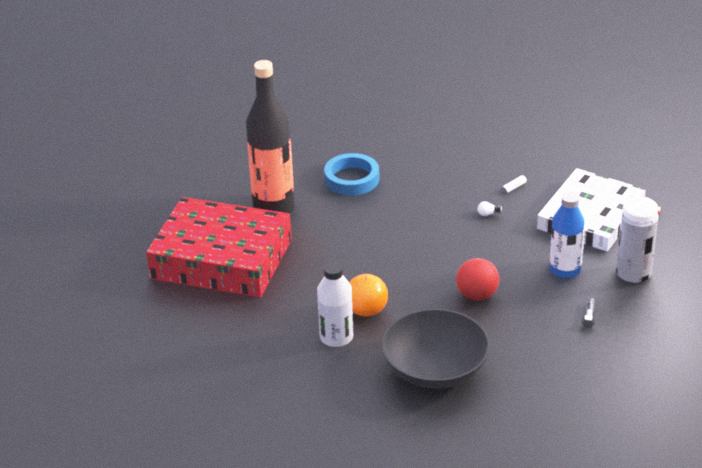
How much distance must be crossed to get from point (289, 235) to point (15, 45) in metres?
0.938

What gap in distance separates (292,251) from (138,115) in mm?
552

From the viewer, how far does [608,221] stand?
268.7cm

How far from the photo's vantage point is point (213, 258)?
2593 millimetres

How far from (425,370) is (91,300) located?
1.941ft

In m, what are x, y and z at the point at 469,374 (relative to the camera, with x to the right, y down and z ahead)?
(0.183, 0.216, 2.367)

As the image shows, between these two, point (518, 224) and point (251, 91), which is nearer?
point (518, 224)

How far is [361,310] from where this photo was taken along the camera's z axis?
2.520 m

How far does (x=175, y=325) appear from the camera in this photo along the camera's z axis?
8.361 feet

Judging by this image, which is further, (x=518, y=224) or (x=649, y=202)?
(x=518, y=224)

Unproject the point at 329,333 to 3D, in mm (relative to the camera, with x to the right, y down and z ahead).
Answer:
(-35, 160, 2480)

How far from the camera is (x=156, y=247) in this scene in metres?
2.622

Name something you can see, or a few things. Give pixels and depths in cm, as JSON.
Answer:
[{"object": "box", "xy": [219, 246], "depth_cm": 261.9}]

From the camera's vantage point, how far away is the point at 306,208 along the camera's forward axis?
2.797 m

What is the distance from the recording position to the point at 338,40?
3.271 m

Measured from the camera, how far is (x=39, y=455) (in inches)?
91.34

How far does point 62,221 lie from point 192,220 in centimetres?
27.0

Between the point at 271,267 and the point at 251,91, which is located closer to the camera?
the point at 271,267
